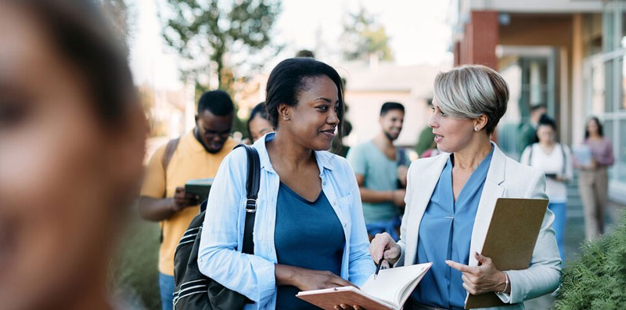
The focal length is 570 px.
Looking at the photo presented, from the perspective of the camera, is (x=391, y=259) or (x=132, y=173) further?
(x=391, y=259)

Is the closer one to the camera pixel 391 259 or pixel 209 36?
pixel 391 259

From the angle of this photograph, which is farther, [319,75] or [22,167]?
[319,75]

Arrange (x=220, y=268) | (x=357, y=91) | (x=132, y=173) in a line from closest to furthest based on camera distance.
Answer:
(x=132, y=173), (x=220, y=268), (x=357, y=91)

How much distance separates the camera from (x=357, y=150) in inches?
212

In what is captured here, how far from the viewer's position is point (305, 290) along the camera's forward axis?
2369 millimetres

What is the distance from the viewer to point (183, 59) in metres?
13.7

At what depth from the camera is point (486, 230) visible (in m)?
2.58

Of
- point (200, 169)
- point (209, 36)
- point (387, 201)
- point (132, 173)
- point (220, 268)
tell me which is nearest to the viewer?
point (132, 173)

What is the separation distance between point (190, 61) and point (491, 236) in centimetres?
1223

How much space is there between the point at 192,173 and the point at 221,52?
33.0 ft

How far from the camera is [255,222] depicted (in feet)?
8.00

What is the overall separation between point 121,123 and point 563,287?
7.93 ft

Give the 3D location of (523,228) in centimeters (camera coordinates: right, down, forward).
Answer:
(91, 32, 247)

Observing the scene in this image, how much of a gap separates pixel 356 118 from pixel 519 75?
23022 millimetres

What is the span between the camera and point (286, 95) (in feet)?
8.87

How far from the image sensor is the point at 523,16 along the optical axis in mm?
15211

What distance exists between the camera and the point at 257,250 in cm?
243

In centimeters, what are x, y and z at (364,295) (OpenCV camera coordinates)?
(19, 53, 216)

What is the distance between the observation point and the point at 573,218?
42.1ft

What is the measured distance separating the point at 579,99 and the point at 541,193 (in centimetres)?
1471

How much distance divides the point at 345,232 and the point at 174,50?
1201 centimetres

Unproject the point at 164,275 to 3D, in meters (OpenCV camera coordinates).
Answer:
(-1.04, 0.85, 4.02)
